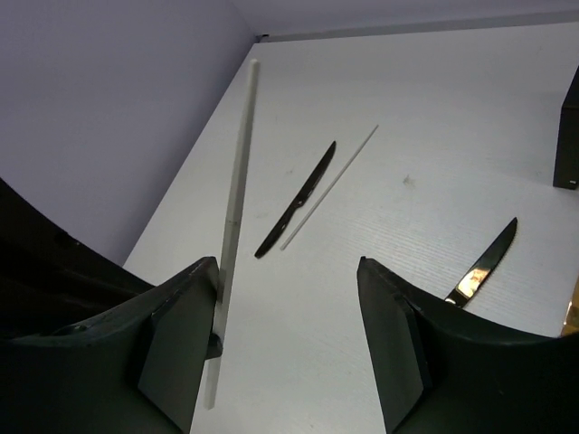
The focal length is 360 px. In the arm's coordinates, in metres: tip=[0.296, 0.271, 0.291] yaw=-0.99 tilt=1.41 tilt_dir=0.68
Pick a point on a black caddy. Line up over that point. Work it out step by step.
Black caddy: at (569, 136)
Spot straight below the gripper: (431, 357)
Offset right in the image ≈ 0.160 m
Offset up in the image ≈ 0.151 m
Image right, in the arm's axes = (cos(yaw), sin(yaw)) = (cos(-0.99), sin(-0.99)) = (0.549, -0.836)
Image up, in the arm's axes = (-sin(yaw), cos(yaw)) = (0.836, 0.549)
Move = offset right · image right + offset up · image up = 0.160 · (0.549, -0.836) + 0.151 · (0.836, 0.549) = (0.214, -0.051) m
Goal = tip + move = (0.296, 0.271) + (0.214, -0.051) = (0.510, 0.220) m
Length of the move = √(0.214² + (-0.051)²) = 0.220 m
Already lined up (within 0.02 m)? 0.220 ≥ 0.02, so no
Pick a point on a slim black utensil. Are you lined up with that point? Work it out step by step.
Slim black utensil: at (298, 202)
Spot straight below the gripper: (431, 357)
Offset right in the image ≈ -0.149 m
Offset up in the image ≈ 0.232 m
Image right, in the arm's axes = (cos(yaw), sin(yaw)) = (cos(-0.99), sin(-0.99)) = (0.549, -0.836)
Image up, in the arm's axes = (-sin(yaw), cos(yaw)) = (0.836, 0.549)
Move = offset right · image right + offset up · image up = -0.149 · (0.549, -0.836) + 0.232 · (0.836, 0.549) = (0.112, 0.252) m
Goal = tip + move = (0.296, 0.271) + (0.112, 0.252) = (0.408, 0.523) m
Length of the move = √(0.112² + 0.252²) = 0.276 m
Lined up (within 0.02 m)? 0.276 ≥ 0.02, so no
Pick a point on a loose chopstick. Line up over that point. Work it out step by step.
Loose chopstick: at (331, 185)
Spot straight below the gripper: (431, 357)
Offset right in the image ≈ -0.095 m
Offset up in the image ≈ 0.243 m
Image right, in the arm's axes = (cos(yaw), sin(yaw)) = (cos(-0.99), sin(-0.99)) = (0.549, -0.836)
Image up, in the arm's axes = (-sin(yaw), cos(yaw)) = (0.836, 0.549)
Move = offset right · image right + offset up · image up = -0.095 · (0.549, -0.836) + 0.243 · (0.836, 0.549) = (0.151, 0.213) m
Goal = tip + move = (0.296, 0.271) + (0.151, 0.213) = (0.447, 0.484) m
Length of the move = √(0.151² + 0.213²) = 0.261 m
Already lined up (within 0.02 m)? 0.261 ≥ 0.02, so no
